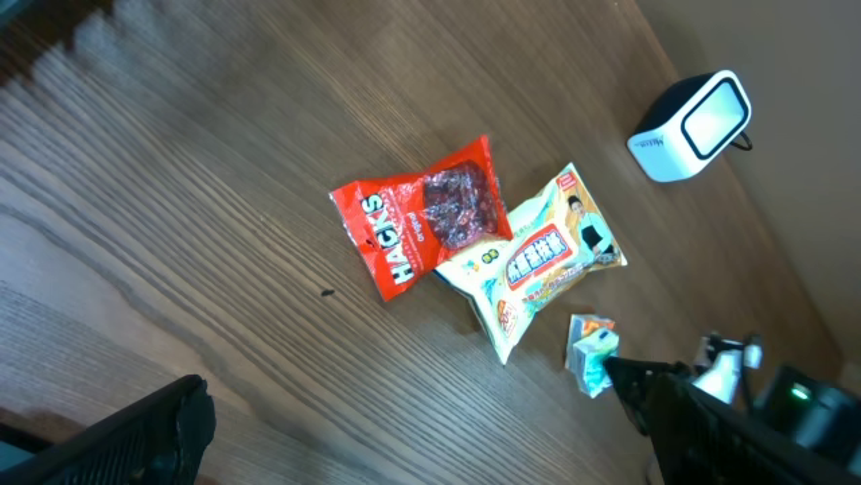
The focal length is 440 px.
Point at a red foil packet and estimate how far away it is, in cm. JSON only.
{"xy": [420, 214], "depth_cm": 41.0}
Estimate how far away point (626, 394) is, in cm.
44.6
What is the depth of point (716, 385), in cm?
42.1
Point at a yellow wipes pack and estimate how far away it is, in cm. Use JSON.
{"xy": [513, 274], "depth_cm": 47.5}
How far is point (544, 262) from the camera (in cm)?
48.5
